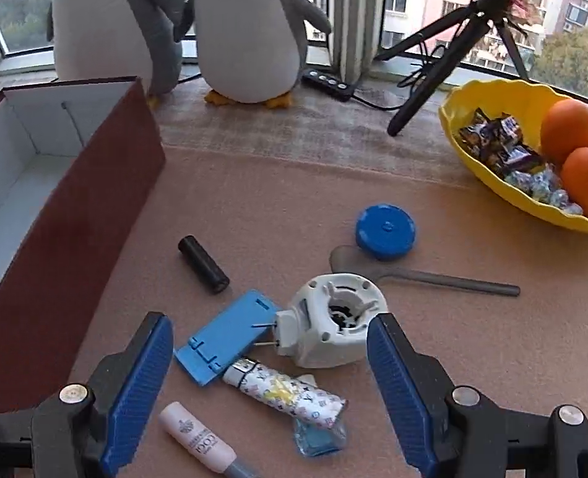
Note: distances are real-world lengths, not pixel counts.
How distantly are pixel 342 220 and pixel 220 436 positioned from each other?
200mm

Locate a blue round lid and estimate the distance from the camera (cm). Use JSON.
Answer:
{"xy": [385, 230], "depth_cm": 30.4}

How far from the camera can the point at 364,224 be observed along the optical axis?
0.31m

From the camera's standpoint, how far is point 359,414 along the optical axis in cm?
23.4

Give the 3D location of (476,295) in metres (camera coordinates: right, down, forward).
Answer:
(0.147, 0.047, 0.282)

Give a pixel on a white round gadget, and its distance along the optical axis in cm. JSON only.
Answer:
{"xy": [338, 320], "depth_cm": 23.7}

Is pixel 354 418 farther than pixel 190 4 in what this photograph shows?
No

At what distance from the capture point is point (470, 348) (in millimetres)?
257

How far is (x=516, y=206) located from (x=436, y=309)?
127mm

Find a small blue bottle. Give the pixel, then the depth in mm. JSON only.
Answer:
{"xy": [320, 438], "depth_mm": 212}

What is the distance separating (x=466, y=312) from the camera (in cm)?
27.4

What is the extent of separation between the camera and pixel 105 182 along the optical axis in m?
0.27

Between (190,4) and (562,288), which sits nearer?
(562,288)

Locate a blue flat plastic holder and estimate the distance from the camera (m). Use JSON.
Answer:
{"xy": [227, 335], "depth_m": 0.262}

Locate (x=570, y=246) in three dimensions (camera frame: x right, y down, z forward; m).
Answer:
(0.275, 0.011, 0.306)

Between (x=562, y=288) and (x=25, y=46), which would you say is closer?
(x=562, y=288)

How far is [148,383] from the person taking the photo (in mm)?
89

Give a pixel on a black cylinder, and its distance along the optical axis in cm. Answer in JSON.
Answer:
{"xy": [203, 264], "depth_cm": 28.5}

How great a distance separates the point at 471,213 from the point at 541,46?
30.5cm

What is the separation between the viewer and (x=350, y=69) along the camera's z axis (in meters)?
0.43

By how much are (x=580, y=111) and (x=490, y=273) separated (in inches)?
8.87

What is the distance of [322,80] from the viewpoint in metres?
0.44

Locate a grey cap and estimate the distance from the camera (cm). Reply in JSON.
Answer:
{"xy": [241, 473], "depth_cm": 19.9}
